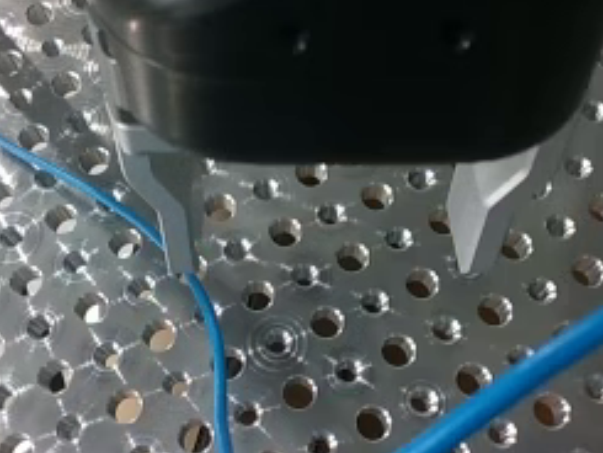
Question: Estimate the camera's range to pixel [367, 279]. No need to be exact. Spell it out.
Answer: Twenty centimetres

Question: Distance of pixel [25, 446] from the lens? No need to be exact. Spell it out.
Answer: Nineteen centimetres

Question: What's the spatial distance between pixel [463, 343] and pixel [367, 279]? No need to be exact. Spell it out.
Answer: Three centimetres

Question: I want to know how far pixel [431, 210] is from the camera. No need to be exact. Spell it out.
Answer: Twenty-one centimetres

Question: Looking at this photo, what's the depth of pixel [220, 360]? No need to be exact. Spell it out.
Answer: Nineteen centimetres

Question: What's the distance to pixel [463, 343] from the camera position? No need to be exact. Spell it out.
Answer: Twenty centimetres

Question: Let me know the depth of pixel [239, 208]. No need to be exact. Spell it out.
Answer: Twenty-one centimetres

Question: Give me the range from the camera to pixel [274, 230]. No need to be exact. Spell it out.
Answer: Twenty-one centimetres

